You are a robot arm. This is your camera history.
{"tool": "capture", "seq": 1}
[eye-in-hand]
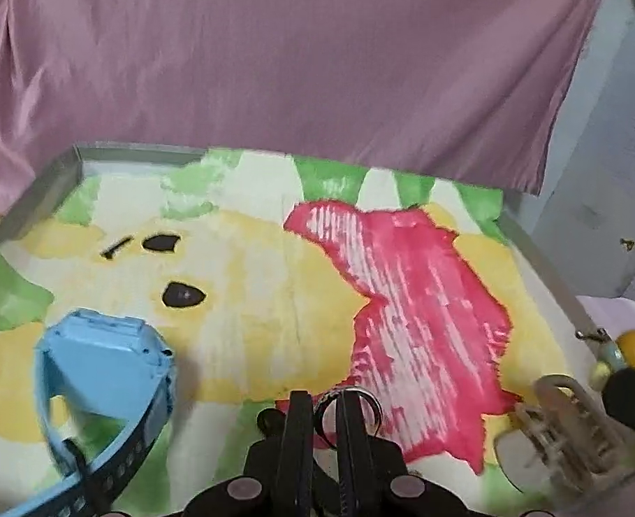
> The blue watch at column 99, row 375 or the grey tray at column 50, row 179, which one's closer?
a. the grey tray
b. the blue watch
b
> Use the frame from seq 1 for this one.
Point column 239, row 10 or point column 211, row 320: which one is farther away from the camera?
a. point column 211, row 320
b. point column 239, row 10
b
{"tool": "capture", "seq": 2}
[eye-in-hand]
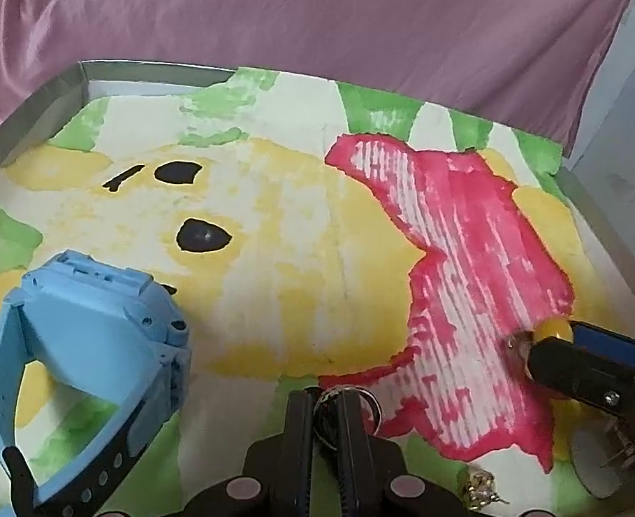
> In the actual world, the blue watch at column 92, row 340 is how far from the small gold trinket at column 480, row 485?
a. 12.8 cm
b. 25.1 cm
a
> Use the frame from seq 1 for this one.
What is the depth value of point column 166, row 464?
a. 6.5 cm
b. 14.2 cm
b
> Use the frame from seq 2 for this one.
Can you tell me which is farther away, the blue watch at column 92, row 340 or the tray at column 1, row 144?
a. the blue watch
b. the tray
b
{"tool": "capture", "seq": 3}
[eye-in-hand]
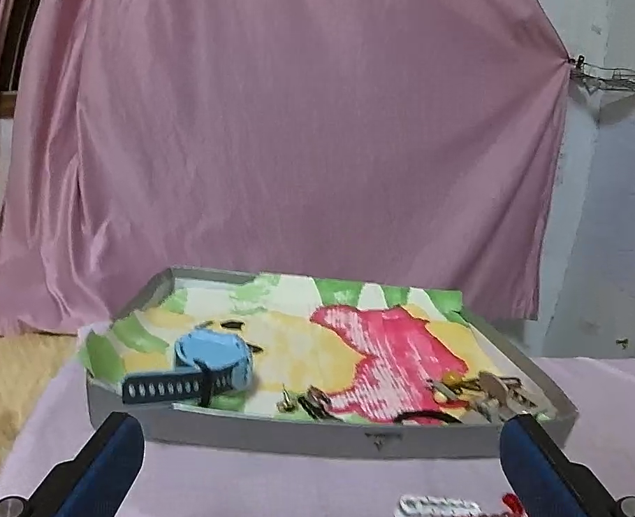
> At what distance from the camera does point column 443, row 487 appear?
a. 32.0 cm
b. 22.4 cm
b
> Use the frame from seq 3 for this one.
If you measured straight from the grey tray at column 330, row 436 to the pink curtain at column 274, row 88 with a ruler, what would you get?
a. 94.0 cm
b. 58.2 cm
a
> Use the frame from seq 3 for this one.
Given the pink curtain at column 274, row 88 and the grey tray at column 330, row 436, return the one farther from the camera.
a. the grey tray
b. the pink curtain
b
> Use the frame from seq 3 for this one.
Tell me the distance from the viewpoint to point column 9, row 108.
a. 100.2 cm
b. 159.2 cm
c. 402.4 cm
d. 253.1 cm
a
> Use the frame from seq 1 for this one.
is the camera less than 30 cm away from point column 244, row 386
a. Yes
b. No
a
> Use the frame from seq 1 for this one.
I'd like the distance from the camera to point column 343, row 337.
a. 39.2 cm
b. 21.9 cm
b
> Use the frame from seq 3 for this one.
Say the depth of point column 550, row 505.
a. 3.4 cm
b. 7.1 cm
b
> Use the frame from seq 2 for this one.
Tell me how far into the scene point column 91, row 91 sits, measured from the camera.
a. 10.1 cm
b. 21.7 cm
b
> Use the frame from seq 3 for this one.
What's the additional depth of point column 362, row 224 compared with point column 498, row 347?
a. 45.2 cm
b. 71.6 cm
b
